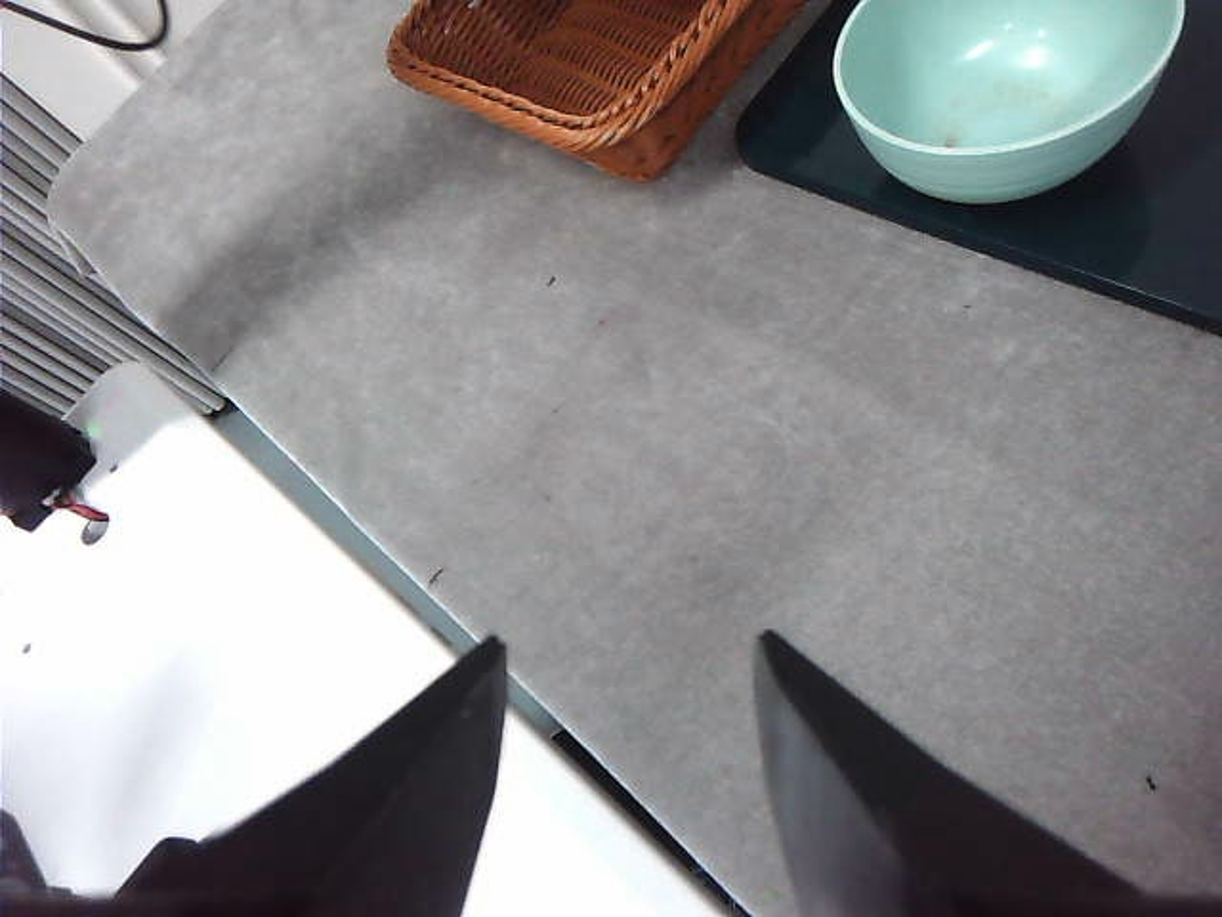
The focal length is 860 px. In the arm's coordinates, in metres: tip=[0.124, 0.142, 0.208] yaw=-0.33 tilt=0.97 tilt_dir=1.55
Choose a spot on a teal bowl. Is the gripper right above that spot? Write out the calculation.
Teal bowl: pixel (982, 100)
Where the gripper would land: (867, 833)
Error right in the picture ≈ 0.090 m
Error up in the picture ≈ 0.290 m
Picture right, in the arm's axes = (cos(yaw), sin(yaw)) = (cos(-0.33), sin(-0.33)) = (0.946, -0.324)
Picture up, in the arm's axes = (-sin(yaw), cos(yaw)) = (0.324, 0.946)
Move = error right × picture right + error up × picture up = 0.090 × (0.946, -0.324) + 0.290 × (0.324, 0.946) = (0.179, 0.245) m
New position = tip + move = (0.124, 0.142) + (0.179, 0.245) = (0.303, 0.387) m
Distance to move = √(0.179² + 0.245²) = 0.303 m
Lined up (within 0.02 m)? 0.303 ≥ 0.02, so no
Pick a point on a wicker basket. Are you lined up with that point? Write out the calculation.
Wicker basket: pixel (579, 94)
Where the gripper would land: (867, 833)
Error right in the picture ≈ -0.102 m
Error up in the picture ≈ 0.377 m
Picture right, in the arm's axes = (cos(yaw), sin(yaw)) = (cos(-0.33), sin(-0.33)) = (0.946, -0.324)
Picture up, in the arm's axes = (-sin(yaw), cos(yaw)) = (0.324, 0.946)
Move = error right × picture right + error up × picture up = -0.102 × (0.946, -0.324) + 0.377 × (0.324, 0.946) = (0.026, 0.390) m
New position = tip + move = (0.124, 0.142) + (0.026, 0.390) = (0.150, 0.532) m
Distance to move = √(0.026² + 0.390²) = 0.391 m
Lined up (within 0.02 m)? 0.391 ≥ 0.02, so no
